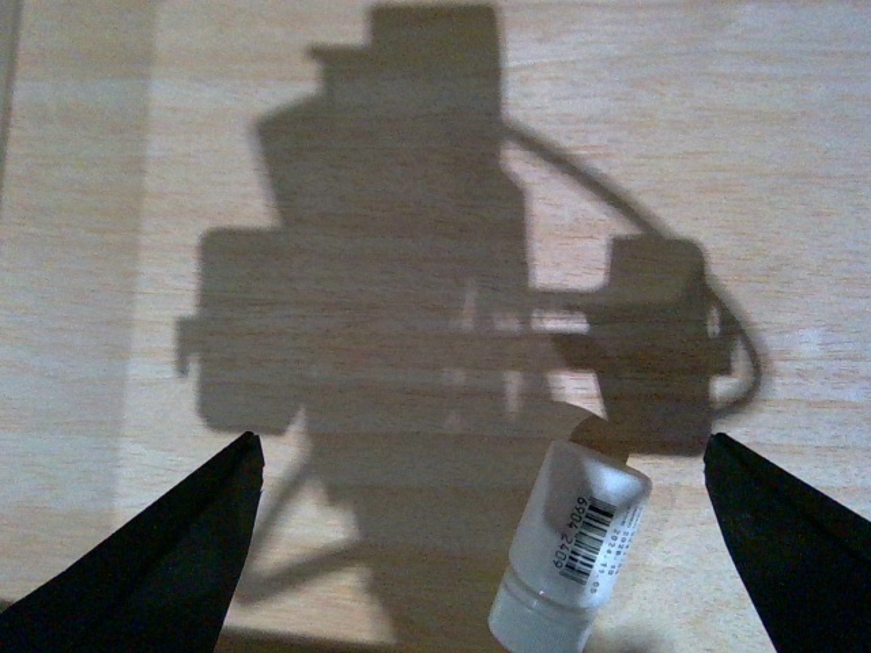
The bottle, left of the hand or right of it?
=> right
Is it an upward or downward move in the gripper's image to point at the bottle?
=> down
